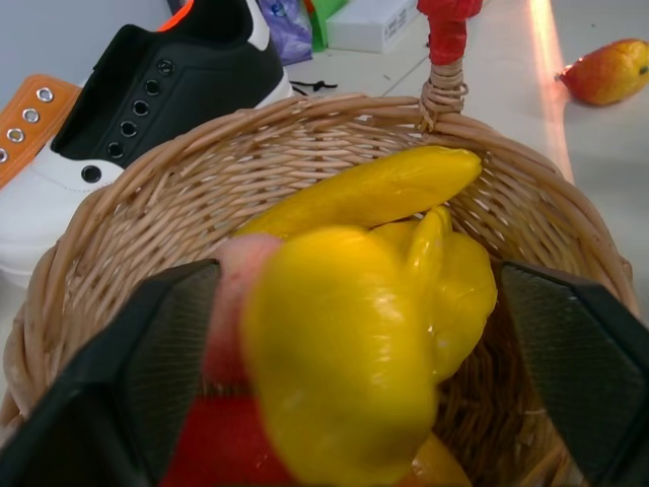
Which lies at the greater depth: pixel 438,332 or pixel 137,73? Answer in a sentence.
That's pixel 137,73.
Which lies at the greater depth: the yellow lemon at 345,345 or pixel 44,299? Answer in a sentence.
That's pixel 44,299.
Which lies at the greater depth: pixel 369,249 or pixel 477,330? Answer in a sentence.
That's pixel 477,330.
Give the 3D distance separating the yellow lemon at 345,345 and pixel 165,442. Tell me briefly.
Close to 0.045 metres.
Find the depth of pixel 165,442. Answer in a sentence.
The depth is 0.071 metres.
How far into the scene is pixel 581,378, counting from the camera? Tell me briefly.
Maybe 0.071 metres.
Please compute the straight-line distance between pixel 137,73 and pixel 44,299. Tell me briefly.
Roughly 0.193 metres in a straight line.
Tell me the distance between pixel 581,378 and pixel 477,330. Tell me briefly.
About 0.079 metres apart.
